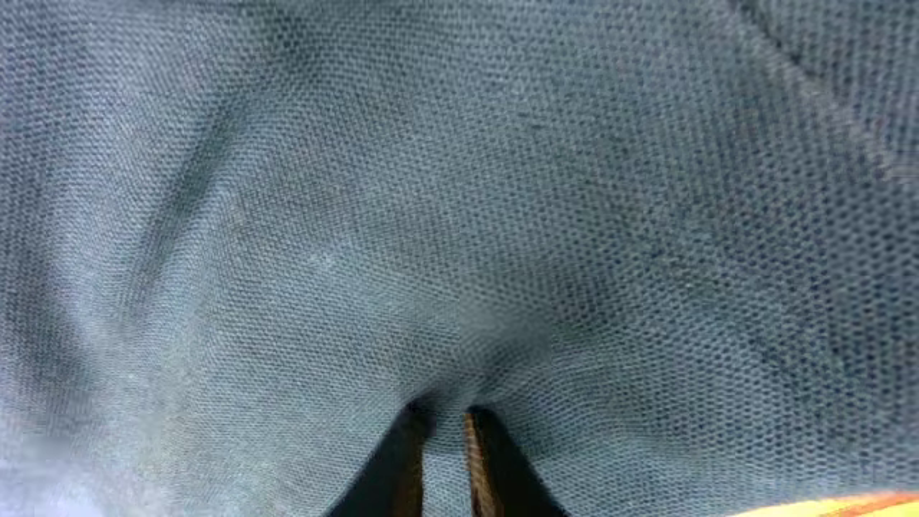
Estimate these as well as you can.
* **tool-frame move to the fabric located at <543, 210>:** 1 cm right; 5 cm up; 0 cm back
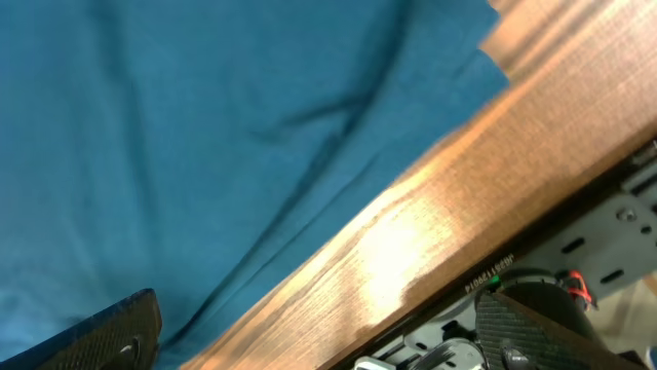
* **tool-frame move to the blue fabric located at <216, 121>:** 8 cm left; 1 cm up; 17 cm forward
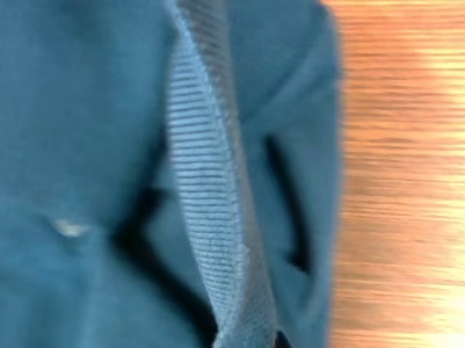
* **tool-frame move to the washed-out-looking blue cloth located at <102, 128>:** 7 cm left; 4 cm up; 9 cm forward
